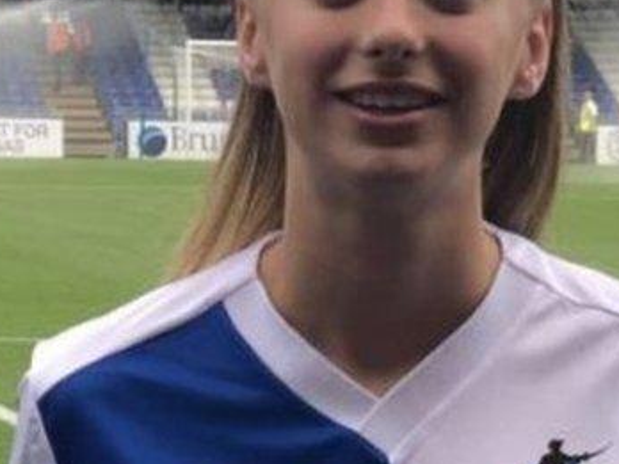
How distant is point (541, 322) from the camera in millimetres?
2328

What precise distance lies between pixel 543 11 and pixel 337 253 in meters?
0.32

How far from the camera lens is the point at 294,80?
7.21ft

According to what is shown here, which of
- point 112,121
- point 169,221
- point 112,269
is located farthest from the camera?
point 112,121

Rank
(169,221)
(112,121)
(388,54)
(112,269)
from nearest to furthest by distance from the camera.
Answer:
1. (388,54)
2. (112,269)
3. (169,221)
4. (112,121)

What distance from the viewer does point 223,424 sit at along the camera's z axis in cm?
228

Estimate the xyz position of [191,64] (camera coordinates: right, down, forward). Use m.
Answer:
(-2.39, -3.38, 48.86)

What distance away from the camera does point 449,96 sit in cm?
217

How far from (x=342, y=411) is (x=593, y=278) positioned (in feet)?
1.00

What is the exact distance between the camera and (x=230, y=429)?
7.46 ft

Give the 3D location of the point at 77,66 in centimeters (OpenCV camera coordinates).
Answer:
(-495, -354, 5176)

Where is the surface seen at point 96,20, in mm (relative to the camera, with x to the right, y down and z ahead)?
(-4686, -4676, 53455)

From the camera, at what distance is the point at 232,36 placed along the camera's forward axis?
262 cm

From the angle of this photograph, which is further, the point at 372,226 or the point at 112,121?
the point at 112,121

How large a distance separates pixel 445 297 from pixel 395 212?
13 centimetres

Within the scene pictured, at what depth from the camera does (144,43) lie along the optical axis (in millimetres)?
52742

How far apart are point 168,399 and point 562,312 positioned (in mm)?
392

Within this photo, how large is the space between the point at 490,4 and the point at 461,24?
4cm

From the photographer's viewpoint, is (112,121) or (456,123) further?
(112,121)

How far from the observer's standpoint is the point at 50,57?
51.7 metres

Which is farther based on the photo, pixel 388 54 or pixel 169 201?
pixel 169 201

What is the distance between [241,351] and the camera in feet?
7.56

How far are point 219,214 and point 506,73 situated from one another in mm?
430
